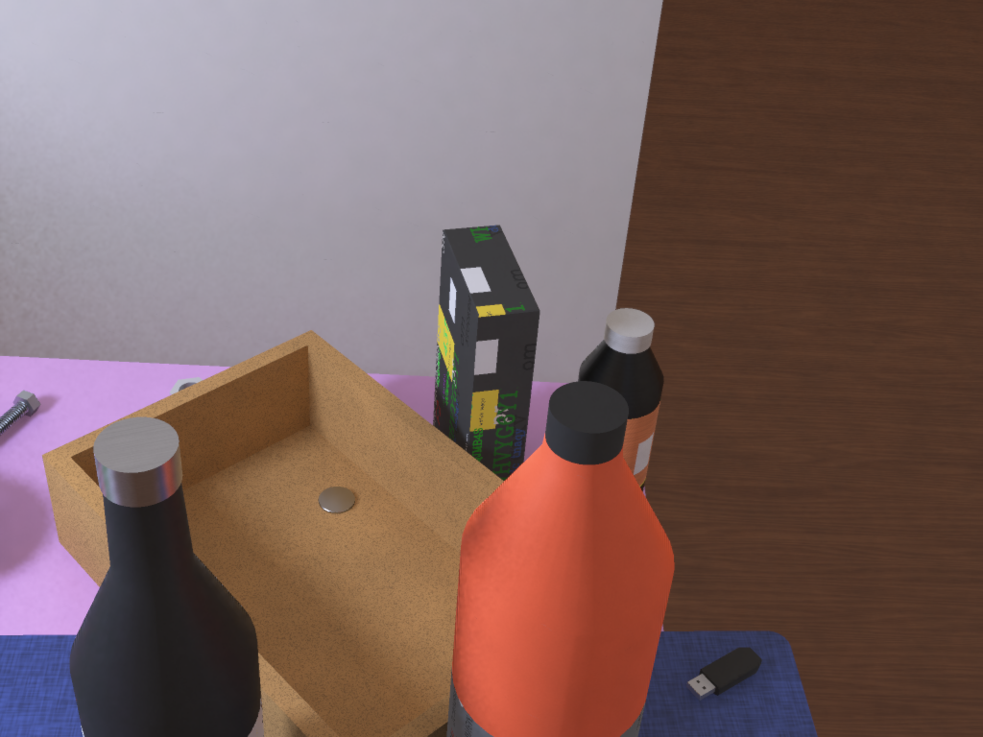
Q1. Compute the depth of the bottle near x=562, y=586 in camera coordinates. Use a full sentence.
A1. The range from the camera to the bottle near x=562, y=586 is 51.0 cm.

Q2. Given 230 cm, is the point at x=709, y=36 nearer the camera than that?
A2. No.

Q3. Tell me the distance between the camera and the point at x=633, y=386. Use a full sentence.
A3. The depth of the point at x=633, y=386 is 83.5 cm.

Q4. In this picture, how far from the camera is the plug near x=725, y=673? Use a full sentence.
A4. The depth at the plug near x=725, y=673 is 78.7 cm.

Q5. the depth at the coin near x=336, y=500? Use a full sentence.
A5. The z-distance from the camera to the coin near x=336, y=500 is 88.2 cm.

